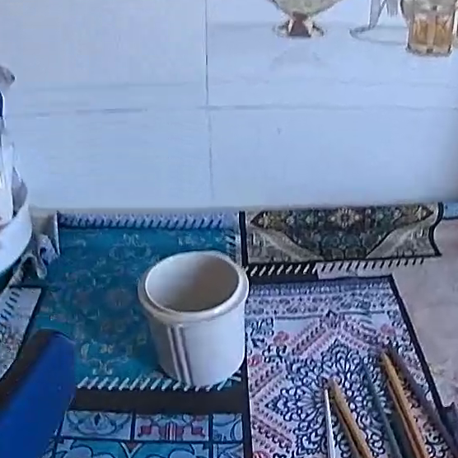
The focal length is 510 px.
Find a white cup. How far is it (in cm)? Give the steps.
Position in the image: (202, 338)
Endpoints: (147, 319), (244, 319)
Size in pixels = 244 - 147 = 97 px
True size ≈ 8.0 cm
Depth = focal length * true size / size in pixels = 510 * 8.0 / 97 = 42.1 cm
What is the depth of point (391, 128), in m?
0.580
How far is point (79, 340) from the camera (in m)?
0.466
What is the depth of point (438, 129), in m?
0.585
